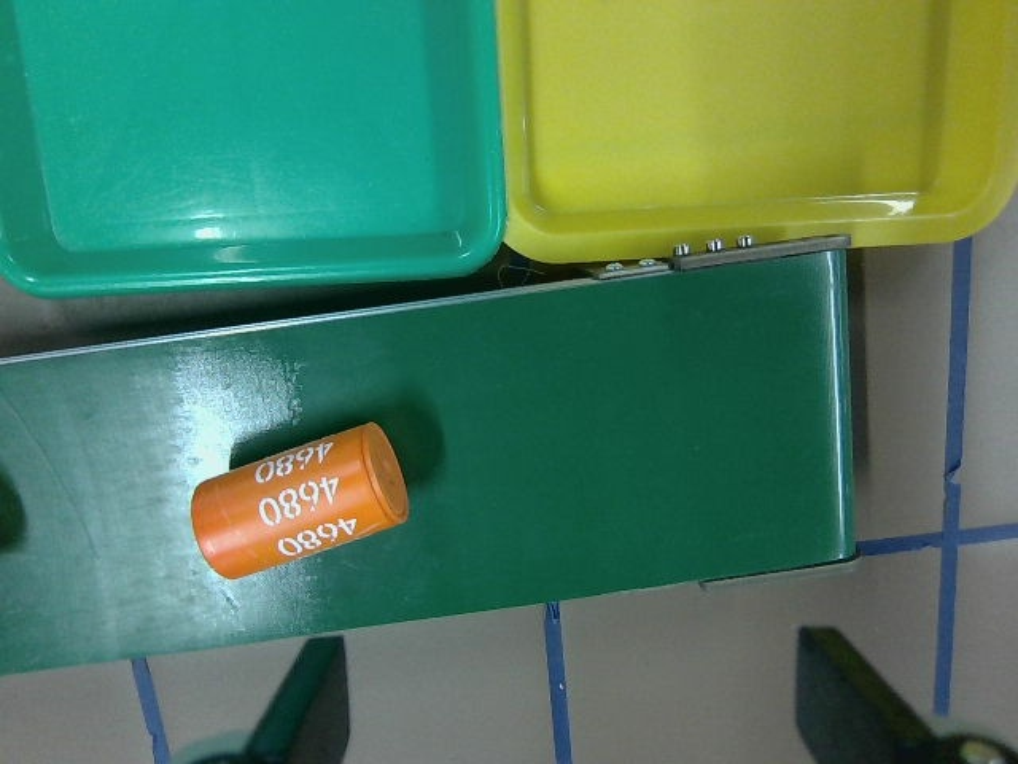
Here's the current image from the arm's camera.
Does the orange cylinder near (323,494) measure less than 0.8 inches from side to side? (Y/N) N
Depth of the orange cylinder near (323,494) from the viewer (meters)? Looks like 0.306 meters.
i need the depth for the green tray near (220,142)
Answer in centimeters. About 36.7 centimeters from the camera.
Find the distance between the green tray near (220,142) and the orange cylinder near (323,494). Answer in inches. About 7.4 inches.
